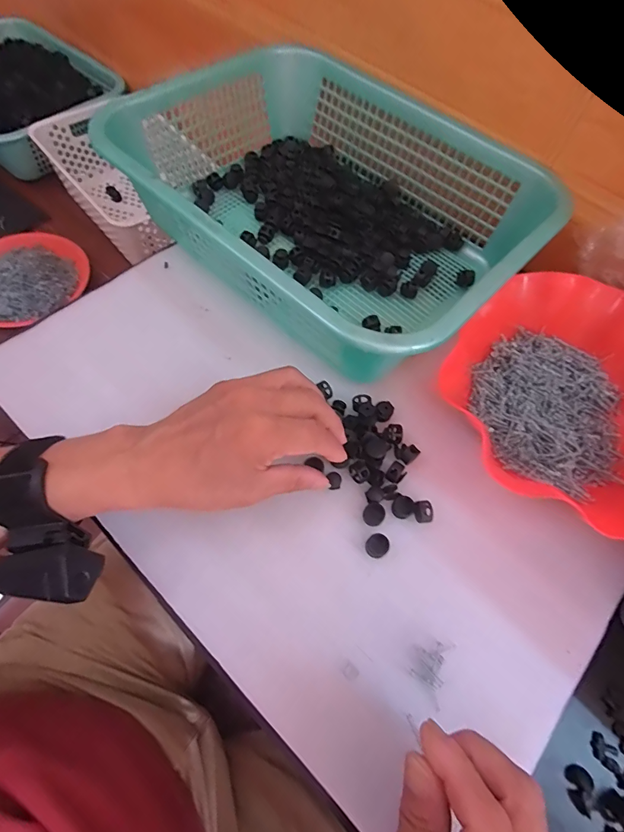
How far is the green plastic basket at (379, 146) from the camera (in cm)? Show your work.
Edge pixels: (146, 88), (453, 334)
Real size: about 39.5 cm
Apparent size = sqrt((453 - 146)^2 + (334 - 88)^2) = 393 px
Focal length: about 420 px
Distance from the camera = focal length * real size / apparent size = 420 * 39.5 / 393 = 42.2 cm
